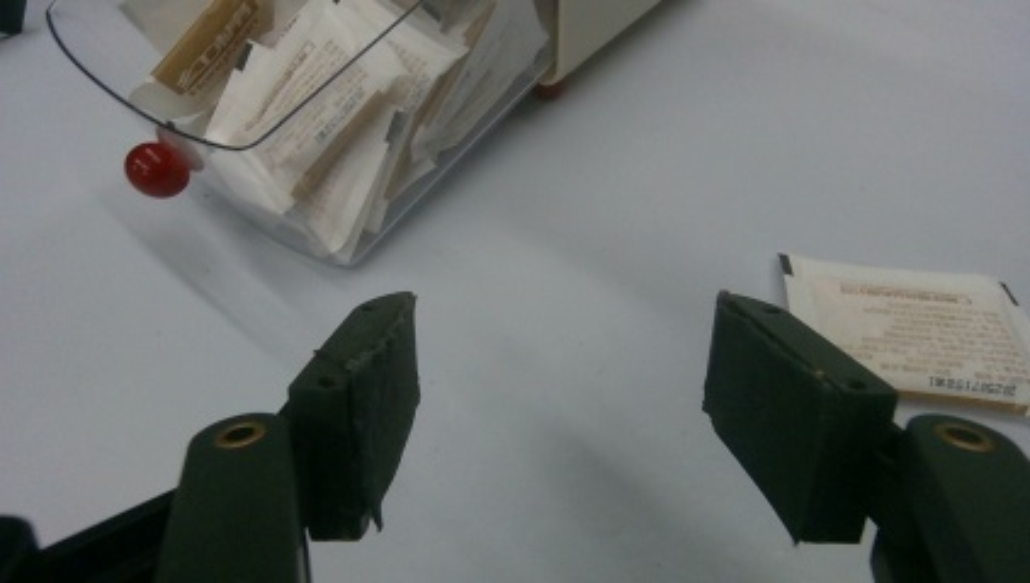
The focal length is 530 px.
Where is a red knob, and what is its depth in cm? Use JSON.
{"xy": [156, 163], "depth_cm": 16.0}
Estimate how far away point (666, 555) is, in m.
0.125
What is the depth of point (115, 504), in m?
0.137
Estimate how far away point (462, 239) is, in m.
0.184
